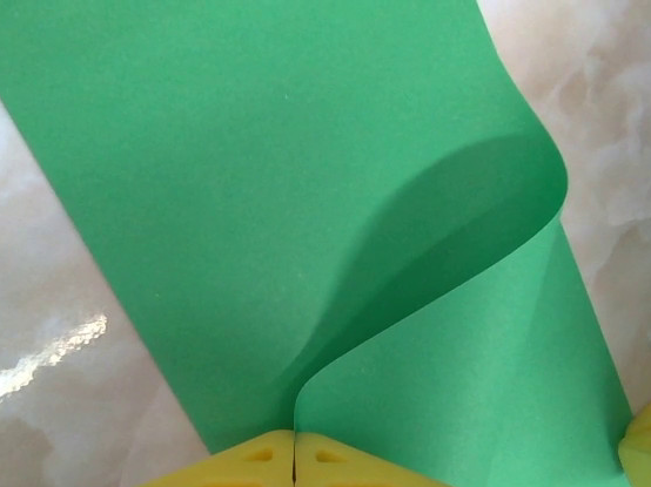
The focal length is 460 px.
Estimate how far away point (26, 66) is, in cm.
7.8
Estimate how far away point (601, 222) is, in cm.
11.2
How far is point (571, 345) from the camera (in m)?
0.112
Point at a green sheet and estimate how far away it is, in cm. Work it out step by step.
Pixel: (311, 190)
Endpoints: (151, 352), (541, 125)
Span in the image = √((541 − 151)² + (352 − 125)²) = 451 px
Actual span ≈ 9.8 cm
Depth = focal length × actual span / span in the image = 460 × 9.8 / 451 = 10.0 cm
